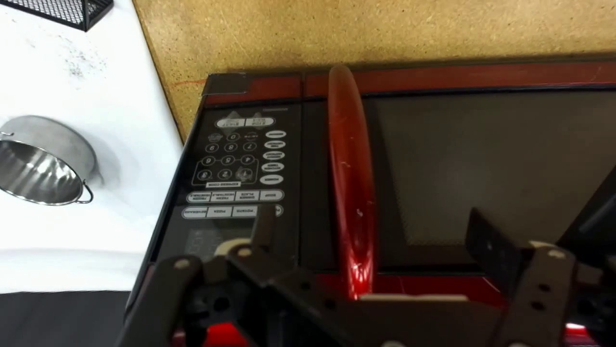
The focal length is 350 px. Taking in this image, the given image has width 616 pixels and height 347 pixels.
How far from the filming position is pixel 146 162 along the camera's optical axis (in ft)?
1.62

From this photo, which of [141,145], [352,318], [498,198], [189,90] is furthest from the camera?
[141,145]

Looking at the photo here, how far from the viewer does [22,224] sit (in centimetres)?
60.0

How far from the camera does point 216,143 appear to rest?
0.30m

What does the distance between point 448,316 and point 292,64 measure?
34.0cm

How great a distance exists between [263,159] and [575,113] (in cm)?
27.2

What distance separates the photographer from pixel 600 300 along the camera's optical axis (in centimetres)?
11.2

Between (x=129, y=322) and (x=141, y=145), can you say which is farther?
(x=141, y=145)

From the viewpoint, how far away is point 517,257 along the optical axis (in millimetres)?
125

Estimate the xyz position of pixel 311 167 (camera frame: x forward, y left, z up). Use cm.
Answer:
(27.4, -0.3, 0.6)

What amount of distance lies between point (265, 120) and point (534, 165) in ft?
0.72

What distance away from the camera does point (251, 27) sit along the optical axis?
1.172 feet

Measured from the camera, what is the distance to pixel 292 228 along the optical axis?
0.24m

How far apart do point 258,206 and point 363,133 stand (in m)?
0.09

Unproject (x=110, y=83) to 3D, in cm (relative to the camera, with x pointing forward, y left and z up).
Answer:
(40.2, 22.4, 10.4)

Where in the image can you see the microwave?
[472, 164]

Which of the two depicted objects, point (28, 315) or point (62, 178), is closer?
point (62, 178)

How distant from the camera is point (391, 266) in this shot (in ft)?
0.72
